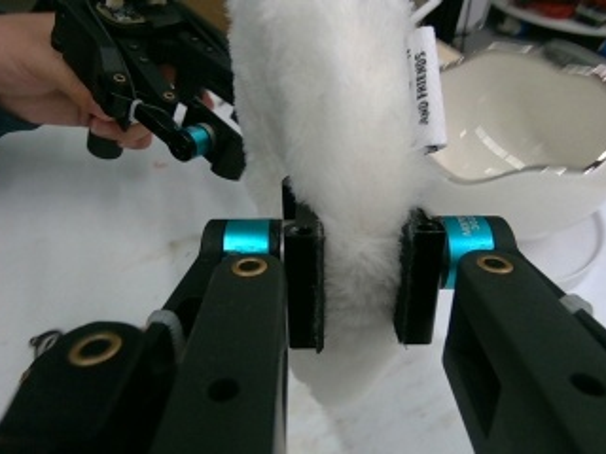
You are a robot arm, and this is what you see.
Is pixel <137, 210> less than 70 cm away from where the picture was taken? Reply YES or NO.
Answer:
YES
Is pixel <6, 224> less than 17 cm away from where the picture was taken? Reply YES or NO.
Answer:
NO
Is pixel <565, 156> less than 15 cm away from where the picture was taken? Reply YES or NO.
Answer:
NO
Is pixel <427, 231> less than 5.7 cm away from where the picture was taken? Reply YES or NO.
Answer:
NO
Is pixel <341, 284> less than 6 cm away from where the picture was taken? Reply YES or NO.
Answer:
NO
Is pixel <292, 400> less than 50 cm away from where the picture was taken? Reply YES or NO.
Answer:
YES
